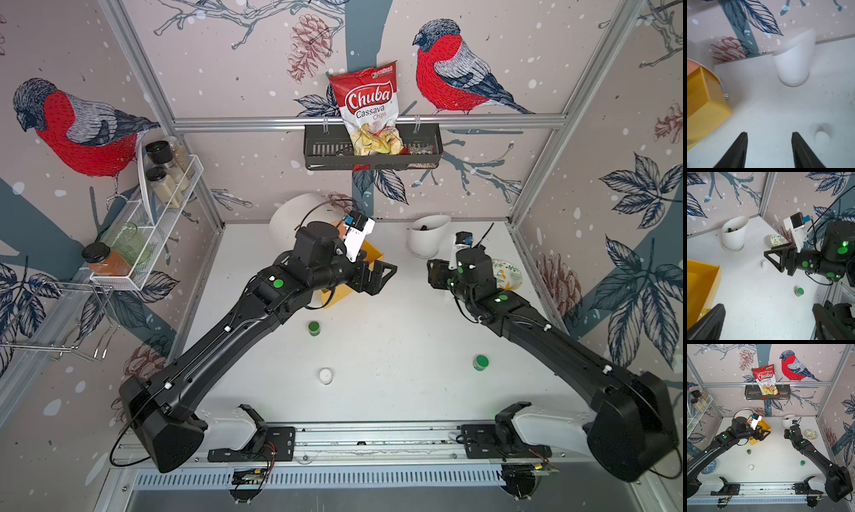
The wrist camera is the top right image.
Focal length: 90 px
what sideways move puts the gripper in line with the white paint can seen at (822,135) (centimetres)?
12.6 to the right
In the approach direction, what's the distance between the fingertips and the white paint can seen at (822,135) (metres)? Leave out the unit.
0.086
